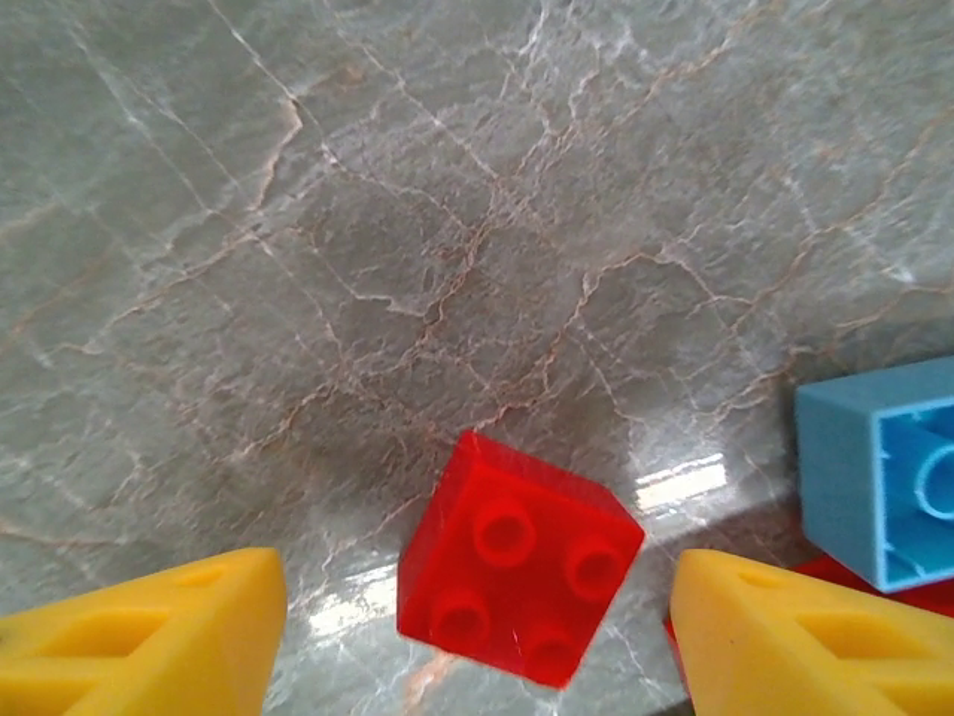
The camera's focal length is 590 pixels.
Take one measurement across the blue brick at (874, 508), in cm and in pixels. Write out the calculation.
Actual size: about 3.7 cm
Edge pixels: (874, 372), (874, 585)
Size in pixels = 585 - 372 = 213 px
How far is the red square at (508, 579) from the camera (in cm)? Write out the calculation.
Actual size: about 3.4 cm
Edge pixels: (474, 659), (556, 469)
Size in pixels = sqrt((556 - 474)^2 + (659 - 469)^2) = 207 px
Distance from the camera = focal length * actual size / size in pixels = 590 * 3.4 / 207 = 9.7 cm
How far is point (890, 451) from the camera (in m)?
0.097
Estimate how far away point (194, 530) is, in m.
0.107
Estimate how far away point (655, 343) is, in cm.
11.0
